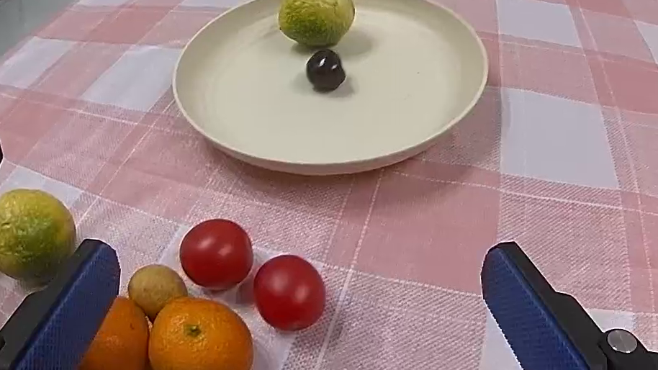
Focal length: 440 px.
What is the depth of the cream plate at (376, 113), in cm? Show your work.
Physical size: about 19.7 cm
Opposite edges: (170, 84), (487, 76)
Size in the image = sqrt((487 - 170)^2 + (84 - 76)^2) = 317 px
Distance from the camera = focal length * physical size / size in the image = 440 * 19.7 / 317 = 27.3 cm
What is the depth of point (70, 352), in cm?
7.5
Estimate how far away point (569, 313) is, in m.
0.07
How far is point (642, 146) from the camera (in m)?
0.23
